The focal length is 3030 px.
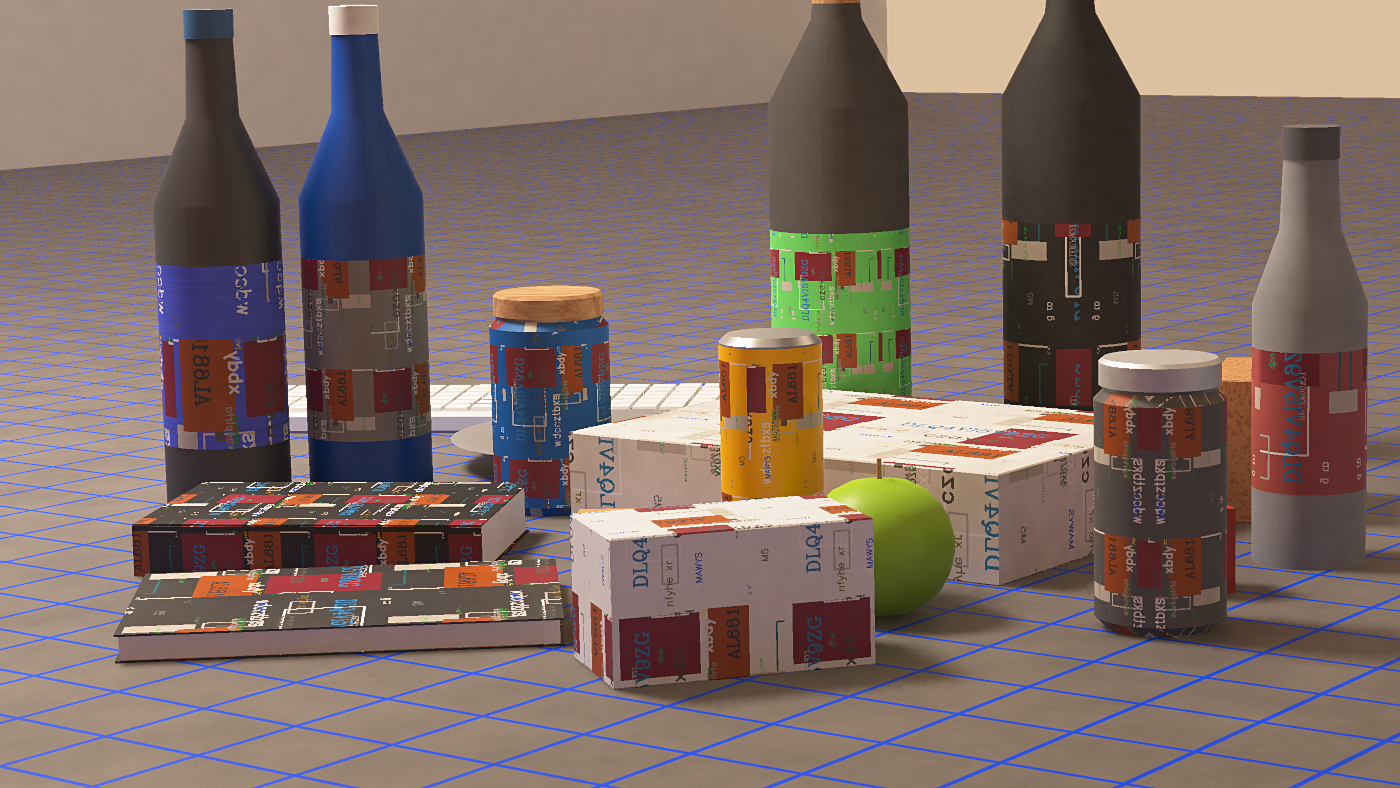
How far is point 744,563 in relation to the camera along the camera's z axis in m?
1.376

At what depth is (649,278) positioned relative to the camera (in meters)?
3.097

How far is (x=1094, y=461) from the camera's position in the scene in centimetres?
145.6

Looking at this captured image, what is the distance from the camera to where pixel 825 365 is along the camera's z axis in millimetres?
1877

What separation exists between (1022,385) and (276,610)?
0.615 metres

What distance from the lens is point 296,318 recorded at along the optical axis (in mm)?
2819

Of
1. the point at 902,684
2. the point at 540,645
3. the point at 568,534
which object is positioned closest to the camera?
the point at 902,684

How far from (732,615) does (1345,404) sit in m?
0.392

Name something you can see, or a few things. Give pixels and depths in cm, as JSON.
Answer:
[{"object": "book", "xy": [342, 611], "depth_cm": 147.9}]

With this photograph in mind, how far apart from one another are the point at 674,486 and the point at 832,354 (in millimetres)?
223

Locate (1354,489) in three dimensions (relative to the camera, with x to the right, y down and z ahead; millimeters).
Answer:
(343, 50, 1590)

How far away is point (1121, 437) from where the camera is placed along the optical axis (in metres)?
1.432

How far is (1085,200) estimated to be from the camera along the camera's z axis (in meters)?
1.893

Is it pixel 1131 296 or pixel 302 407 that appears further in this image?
pixel 302 407

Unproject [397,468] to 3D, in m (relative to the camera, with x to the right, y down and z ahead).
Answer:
(-0.184, 0.045, 1.840)

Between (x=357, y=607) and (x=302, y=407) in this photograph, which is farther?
(x=302, y=407)

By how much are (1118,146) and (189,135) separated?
57.3cm

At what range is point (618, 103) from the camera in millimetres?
6250
